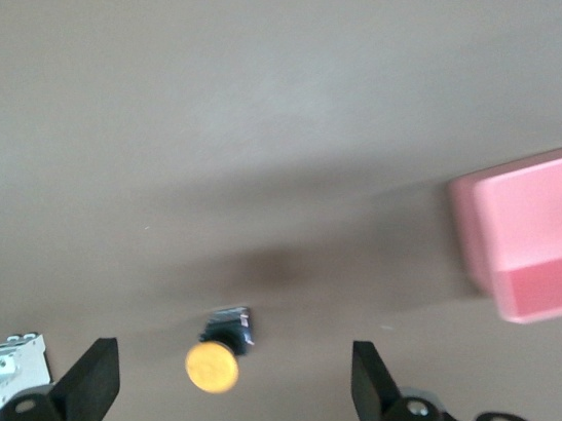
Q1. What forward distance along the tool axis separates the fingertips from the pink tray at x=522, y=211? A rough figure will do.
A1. 18 cm.

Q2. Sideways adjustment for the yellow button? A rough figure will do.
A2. Left: 3 cm.

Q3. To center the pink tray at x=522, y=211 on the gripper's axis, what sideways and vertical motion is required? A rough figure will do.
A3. Right: 23 cm; up: 4 cm.

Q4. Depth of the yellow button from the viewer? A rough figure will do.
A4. 30 cm.

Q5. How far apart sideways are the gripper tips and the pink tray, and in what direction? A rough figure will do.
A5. Right: 23 cm.

